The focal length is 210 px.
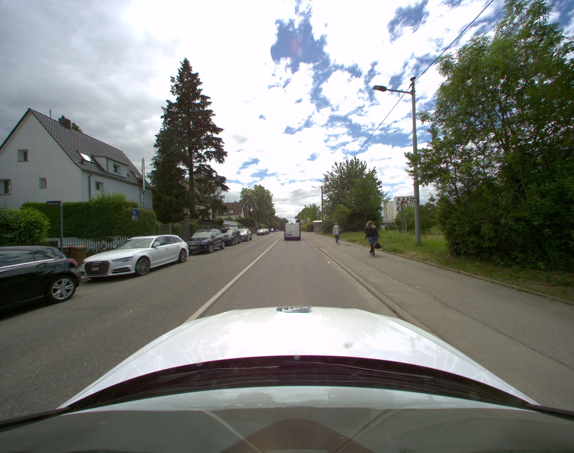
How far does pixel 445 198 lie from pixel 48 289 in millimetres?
12122

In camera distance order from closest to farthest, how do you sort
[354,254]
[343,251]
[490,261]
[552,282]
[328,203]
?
[552,282] → [490,261] → [354,254] → [343,251] → [328,203]

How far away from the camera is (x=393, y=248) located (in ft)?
36.0

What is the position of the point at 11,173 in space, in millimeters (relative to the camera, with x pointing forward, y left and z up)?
(18265, 23759, 4326)

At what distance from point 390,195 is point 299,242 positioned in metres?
13.8

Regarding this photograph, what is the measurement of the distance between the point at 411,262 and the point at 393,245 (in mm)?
3891

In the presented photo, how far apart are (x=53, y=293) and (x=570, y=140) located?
12.9 metres

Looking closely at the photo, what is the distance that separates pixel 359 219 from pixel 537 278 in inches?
1109

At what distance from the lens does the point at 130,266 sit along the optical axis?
24.5 feet

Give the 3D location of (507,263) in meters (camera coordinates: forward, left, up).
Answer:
(6.11, -6.16, -1.07)

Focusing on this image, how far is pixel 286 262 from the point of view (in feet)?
29.6

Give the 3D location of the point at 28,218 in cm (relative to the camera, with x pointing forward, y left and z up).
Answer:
(836, 1021, 25)

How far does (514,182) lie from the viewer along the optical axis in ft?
19.5

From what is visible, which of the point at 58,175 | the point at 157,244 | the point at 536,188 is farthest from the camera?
the point at 58,175

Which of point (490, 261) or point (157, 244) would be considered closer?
point (490, 261)

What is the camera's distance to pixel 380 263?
8194mm

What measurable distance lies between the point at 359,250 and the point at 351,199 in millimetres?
15747

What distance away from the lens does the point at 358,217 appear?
34.9 metres

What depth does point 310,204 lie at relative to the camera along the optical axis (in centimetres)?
6859

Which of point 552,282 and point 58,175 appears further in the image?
point 58,175

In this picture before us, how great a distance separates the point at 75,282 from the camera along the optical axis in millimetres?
5467

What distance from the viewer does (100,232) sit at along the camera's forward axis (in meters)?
13.1
